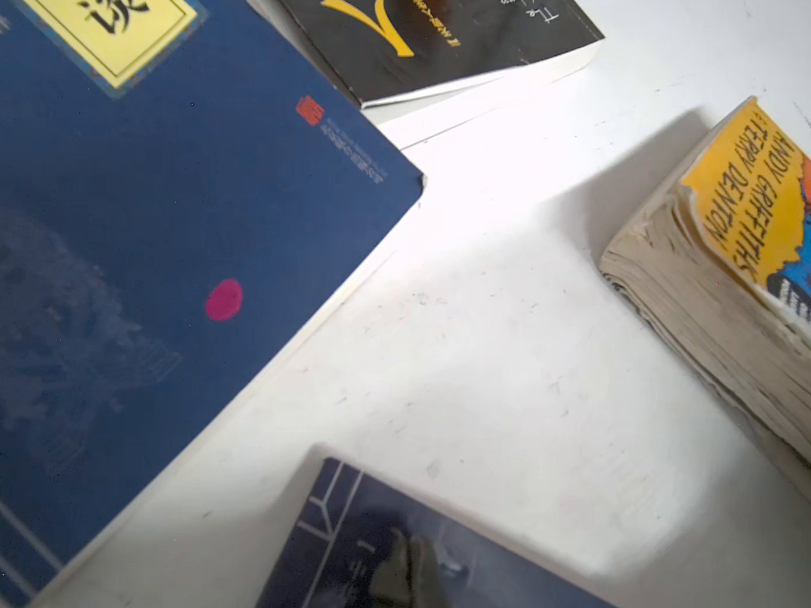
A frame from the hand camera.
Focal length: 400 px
Query: To grab the cover located at <790, 234>, should the gripper move toward the left or right side of the image?
Result: right
Query: If the image were cropped to keep only x >= width / 2, would the blue book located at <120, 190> be cut out?
Result: yes
Query: If this photo were placed immediately to the left of another photo, would the blue book be closer to the join than to this photo's outer edge?
Result: no
